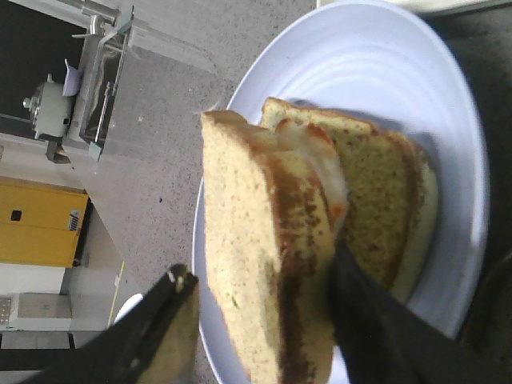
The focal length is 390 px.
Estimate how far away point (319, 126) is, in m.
0.20
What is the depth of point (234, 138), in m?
0.14
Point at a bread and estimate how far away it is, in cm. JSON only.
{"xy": [270, 240], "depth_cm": 10.7}
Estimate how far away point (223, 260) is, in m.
0.16
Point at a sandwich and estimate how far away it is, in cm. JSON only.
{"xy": [285, 196], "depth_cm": 10.6}
